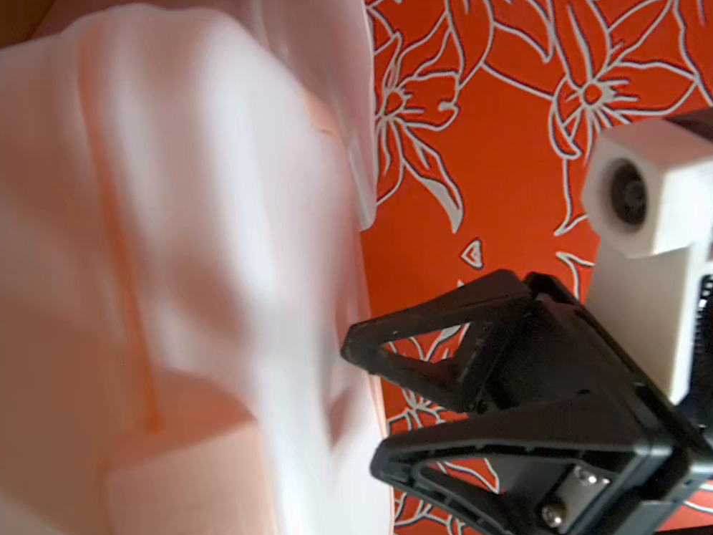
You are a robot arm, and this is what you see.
From the lens, pixel (x=671, y=176) is about 5 inches away.
Seen from the camera, pixel (x=507, y=76) lies further off than pixel (x=68, y=84) by about 26 inches.
Out of pixel (x=668, y=425) and pixel (x=214, y=352), closest to the camera is pixel (x=214, y=352).
The distance from pixel (x=597, y=193) to pixel (x=68, y=84) is 6 inches.
The distance from the camera to pixel (x=658, y=457) is 6 inches.
The distance between the lens and pixel (x=597, y=193) is 6 inches.
